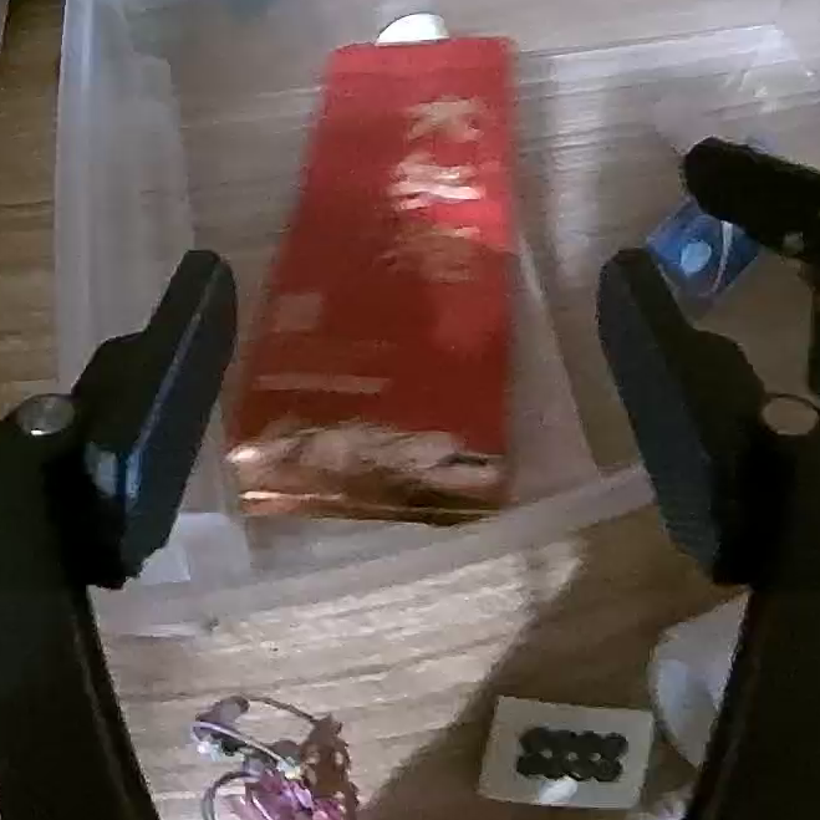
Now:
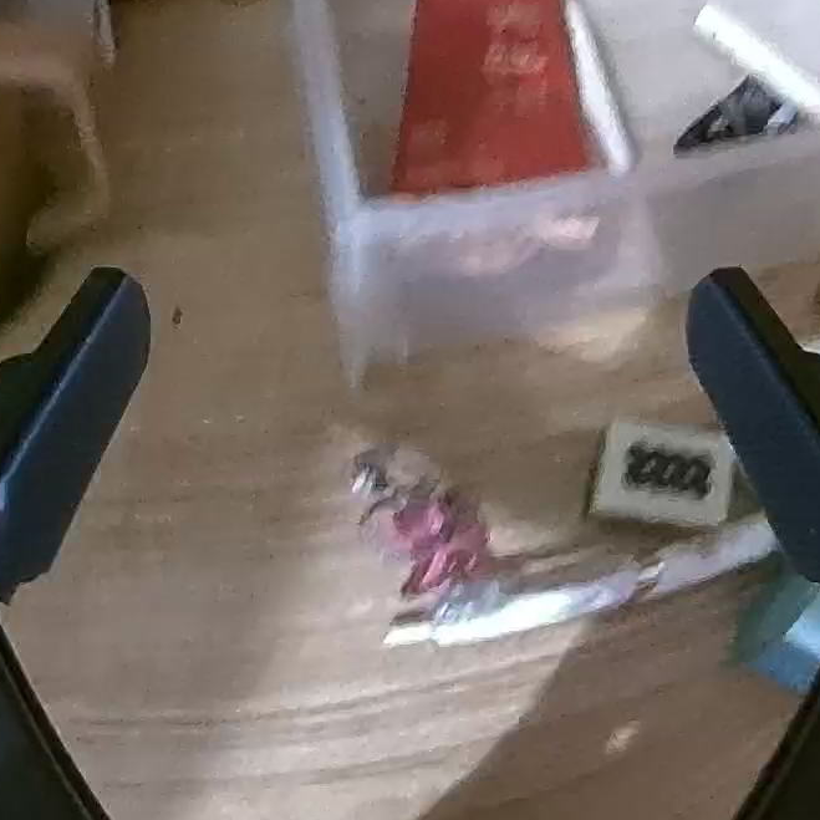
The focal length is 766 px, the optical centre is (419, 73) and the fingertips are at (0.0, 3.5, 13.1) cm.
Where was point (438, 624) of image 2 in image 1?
out of view
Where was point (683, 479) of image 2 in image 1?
[590, 762]
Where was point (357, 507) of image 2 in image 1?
[206, 769]
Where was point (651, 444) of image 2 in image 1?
[551, 729]
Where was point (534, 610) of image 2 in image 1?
out of view
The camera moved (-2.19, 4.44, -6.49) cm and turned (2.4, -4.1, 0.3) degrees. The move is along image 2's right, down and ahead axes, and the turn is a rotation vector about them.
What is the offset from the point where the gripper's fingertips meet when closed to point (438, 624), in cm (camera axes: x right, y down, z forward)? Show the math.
In image 1: out of view, so can't triangulate
Depth by eye ≈ 14.1 cm
Right of the camera ≈ 0.4 cm
Down from the camera ≈ 12.5 cm
Offset = (right, down, depth) − fingertips = (0.4, 12.5, 14.1) − (0.0, 3.5, 13.1) = (0.4, 9.0, 1.0) cm
Would the fingertips close on that exact spot? no
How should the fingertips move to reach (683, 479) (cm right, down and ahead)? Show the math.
In image 1: (590, 762)
Lens distortion: too large to triangulate
Depth by eye ≈ 16.0 cm
Right of the camera ≈ 6.5 cm
Down from the camera ≈ 9.9 cm
Offset = (right, down, depth) − fingertips = (6.5, 9.9, 16.0) − (0.0, 3.5, 13.1) = (6.5, 6.4, 2.9) cm
Would the fingertips close on that exact spot? no
